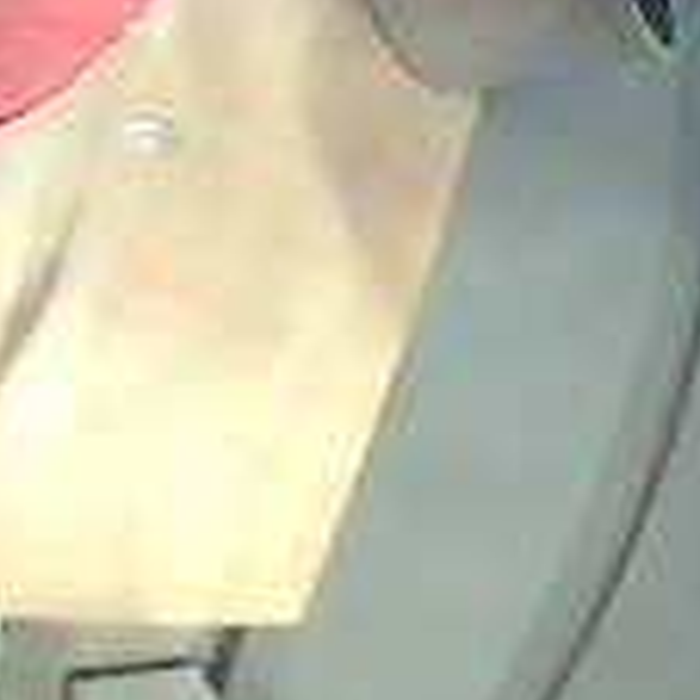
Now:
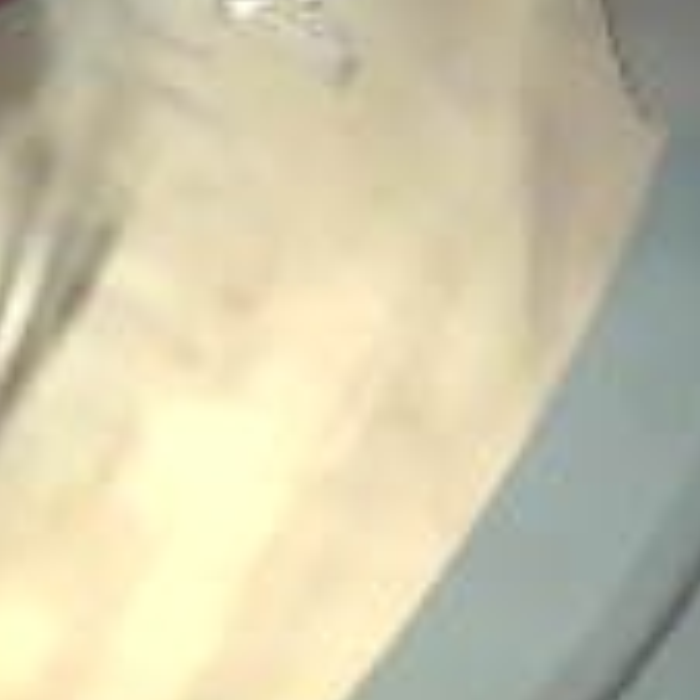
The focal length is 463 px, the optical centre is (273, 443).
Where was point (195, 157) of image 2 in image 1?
[104, 207]
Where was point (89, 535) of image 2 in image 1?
[79, 417]
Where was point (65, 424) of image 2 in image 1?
[59, 349]
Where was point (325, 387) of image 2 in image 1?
[207, 318]
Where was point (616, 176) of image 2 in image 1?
[425, 144]
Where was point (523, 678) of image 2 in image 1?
[519, 604]
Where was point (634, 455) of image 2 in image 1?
[577, 380]
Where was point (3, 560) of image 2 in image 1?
[31, 434]
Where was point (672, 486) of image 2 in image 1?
[616, 399]
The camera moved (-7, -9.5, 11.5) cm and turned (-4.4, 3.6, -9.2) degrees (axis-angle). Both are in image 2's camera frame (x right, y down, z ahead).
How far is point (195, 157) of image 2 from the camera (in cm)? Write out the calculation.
In image 1: (104, 207)
Lens distortion: too large to triangulate
Depth ≈ 12.5 cm
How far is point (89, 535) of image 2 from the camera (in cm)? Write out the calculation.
In image 1: (79, 417)
Lens distortion: too large to triangulate
Depth ≈ 16.5 cm
